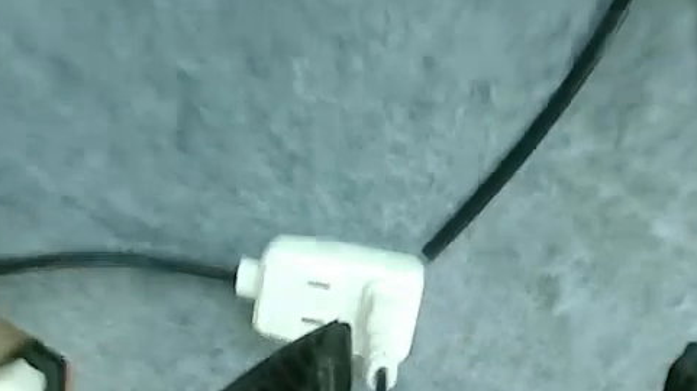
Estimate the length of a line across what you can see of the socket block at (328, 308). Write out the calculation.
True size ≈ 5.8 cm
Edge pixels: (236, 290), (415, 326)
Size in the image = sqrt((415 - 236)^2 + (326 - 290)^2) = 183 px
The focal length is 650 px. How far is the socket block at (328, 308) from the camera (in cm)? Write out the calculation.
Distance from the camera = focal length * true size / size in the image = 650 * 5.8 / 183 = 20.6 cm
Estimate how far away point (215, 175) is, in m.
0.20
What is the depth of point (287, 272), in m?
0.20
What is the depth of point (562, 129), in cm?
19.5
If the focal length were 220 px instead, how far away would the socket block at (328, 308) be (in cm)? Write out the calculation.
Distance from the camera = focal length * true size / size in the image = 220 * 5.8 / 183 = 7.0 cm
